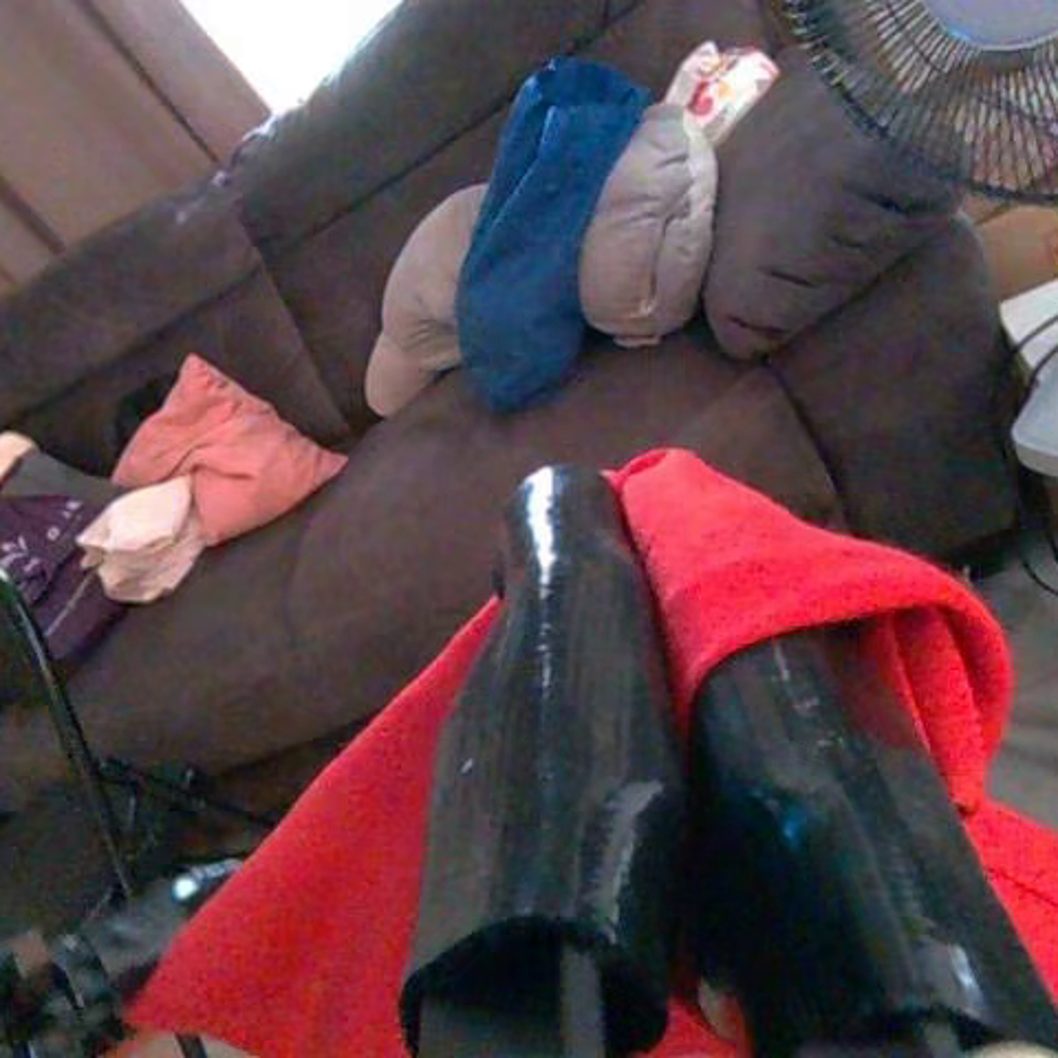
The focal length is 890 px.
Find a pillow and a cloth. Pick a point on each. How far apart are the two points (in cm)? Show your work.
Pillow: pixel (219, 435), depth ≈ 143.6 cm
Cloth: pixel (576, 111), depth ≈ 96.7 cm
Offset in the image plane ≈ 64.9 cm
Depth offset = 143.6 - 96.7 = 46.9 cm
Straight-line distance = √(offset in the image plane² + depth offset²) = √(64.9² + 46.9²) = 80.1 cm
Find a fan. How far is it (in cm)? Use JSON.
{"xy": [1032, 100], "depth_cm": 52.1}
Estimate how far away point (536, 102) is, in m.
1.013
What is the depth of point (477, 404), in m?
1.179
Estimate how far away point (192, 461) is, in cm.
141.1
